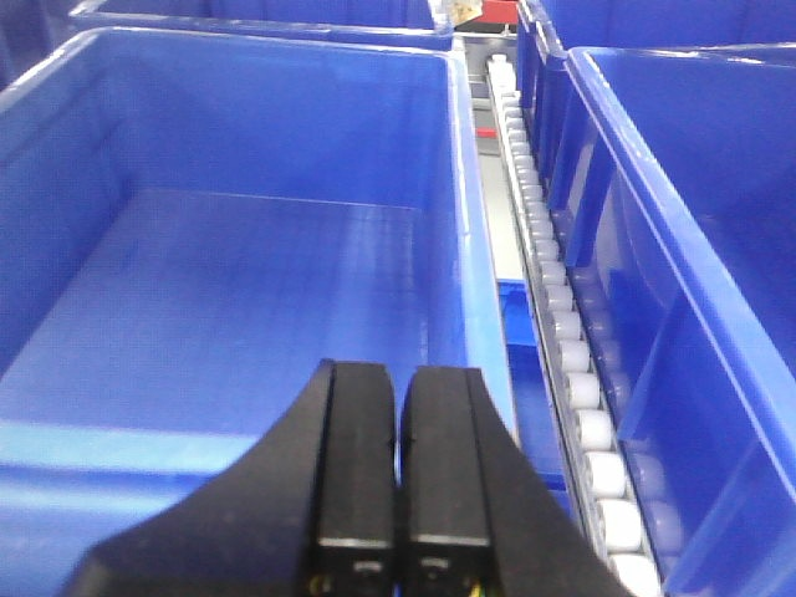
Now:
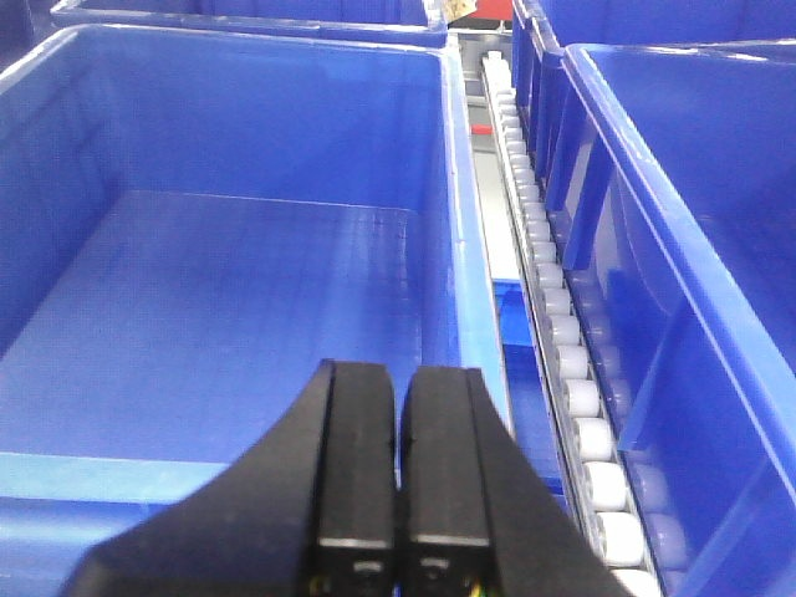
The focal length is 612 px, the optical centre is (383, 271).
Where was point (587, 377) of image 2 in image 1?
[588, 370]
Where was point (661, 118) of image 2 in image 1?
[662, 120]
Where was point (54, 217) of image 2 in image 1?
[72, 213]
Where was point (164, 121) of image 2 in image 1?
[178, 121]
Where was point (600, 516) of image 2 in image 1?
[599, 504]
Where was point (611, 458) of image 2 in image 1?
[611, 447]
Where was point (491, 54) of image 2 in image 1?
[496, 57]
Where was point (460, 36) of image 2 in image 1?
[466, 40]
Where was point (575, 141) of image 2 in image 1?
[577, 142]
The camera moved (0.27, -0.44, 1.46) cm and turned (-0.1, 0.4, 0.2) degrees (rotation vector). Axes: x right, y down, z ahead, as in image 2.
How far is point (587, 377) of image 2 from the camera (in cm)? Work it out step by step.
Same point in image 1: (588, 370)
Lens distortion: small
Corrected for the turn = (588, 370) rotated by (0.1, -0.4, -0.2) degrees = (584, 368)
Shift in y = 368 − 377 = -9 px, too small to triangulate
Depth by eye ≈ 47.1 cm
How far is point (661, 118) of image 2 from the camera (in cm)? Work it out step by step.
Same point in image 1: (662, 120)
Lens distortion: small
Corrected for the turn = (662, 120) rotated by (0.1, -0.4, -0.2) degrees = (656, 118)
Shift in x = 656 − 661 = -5 px, too small to triangulate
Depth by eye ≈ 57.0 cm
